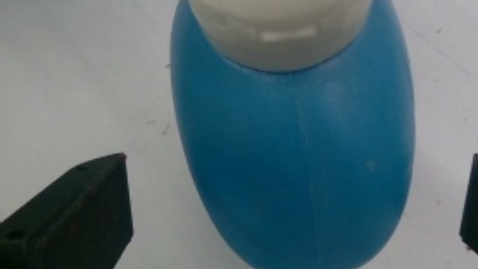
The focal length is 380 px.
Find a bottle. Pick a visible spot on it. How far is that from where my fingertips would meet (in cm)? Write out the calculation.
Where the fingertips would meet: at (289, 169), depth ≈ 11.2 cm
Bottle: at (295, 156), depth ≈ 6.7 cm
Ahead = object depth − fingertip depth = 6.7 − 11.2 = -4.5 cm
Right of the fingertips ≈ -0.2 cm
Down from the fingertips ≈ -0.5 cm
Total distance = √(ahead² + right² + down²) = √((-4.5)² + (-0.2)² + (-0.5)²) = 4.5 cm
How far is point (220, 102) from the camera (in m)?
0.069
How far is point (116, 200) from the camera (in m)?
0.088
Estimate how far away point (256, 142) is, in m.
0.068
